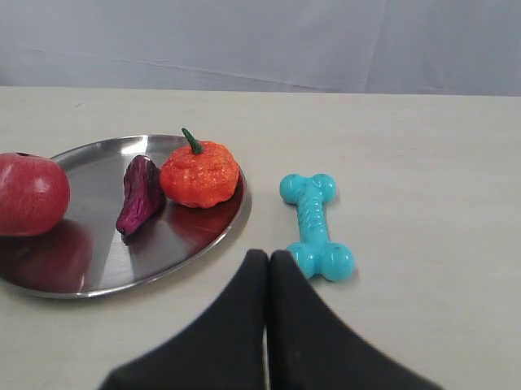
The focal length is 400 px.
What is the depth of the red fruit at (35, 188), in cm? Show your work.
Actual span ≈ 6.9 cm
Edges: (35, 156), (35, 235)
Span in the image = 235 - 156 = 79 px
Depth = focal length · actual span / span in the image = 400 · 6.9 / 79 = 34.9 cm
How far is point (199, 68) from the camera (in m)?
0.783
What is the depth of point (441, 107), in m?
0.604
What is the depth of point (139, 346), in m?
0.299
